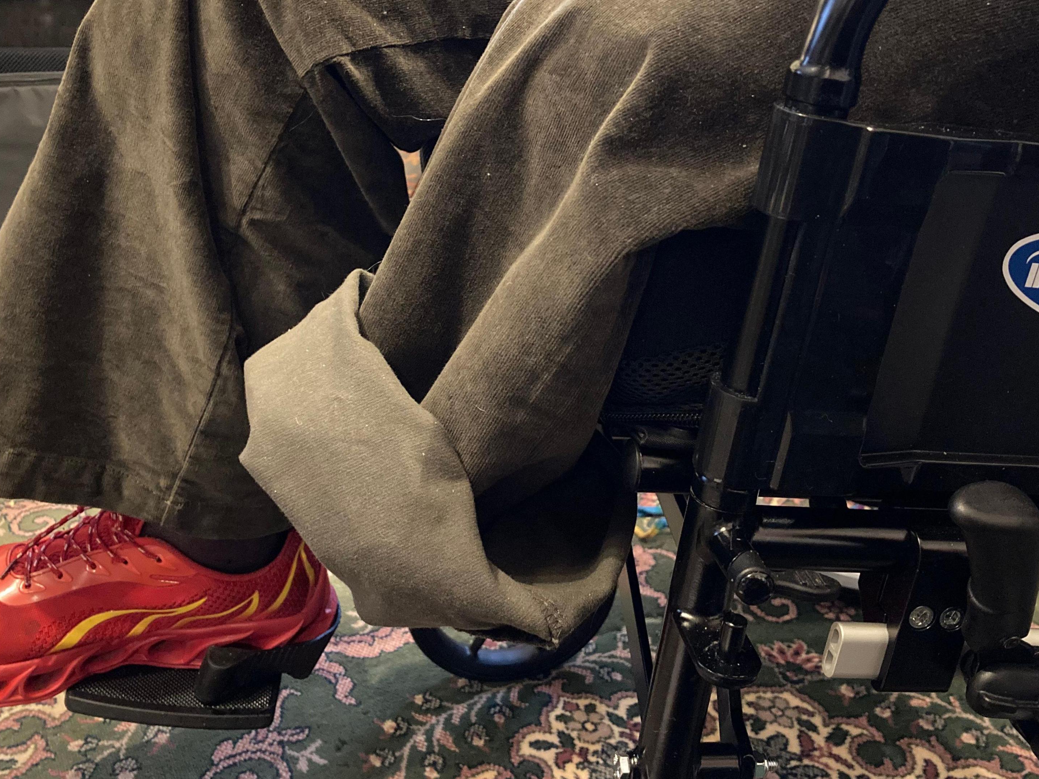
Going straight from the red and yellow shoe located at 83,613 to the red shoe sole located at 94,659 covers 3.7 cm.
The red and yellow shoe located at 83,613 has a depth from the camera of 67.2 cm.
